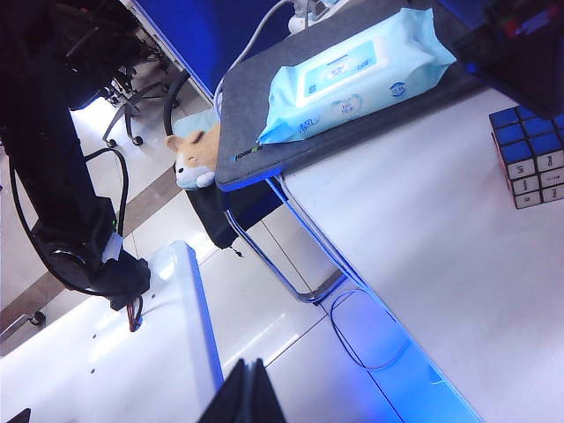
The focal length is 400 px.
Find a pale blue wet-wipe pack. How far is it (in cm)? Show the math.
Location: (394, 61)
Opposite edges: (267, 121), (437, 38)
Apparent span = √((437 − 267)² + (121 − 38)²) = 189 px
True span ≈ 21.0 cm
Depth = focal length × true span ÷ apparent span = 400 × 21.0 ÷ 189 = 44.4 cm
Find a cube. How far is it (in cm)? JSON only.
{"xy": [547, 147], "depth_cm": 28.8}
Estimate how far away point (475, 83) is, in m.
0.424
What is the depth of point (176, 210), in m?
2.104
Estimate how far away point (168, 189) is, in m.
2.267
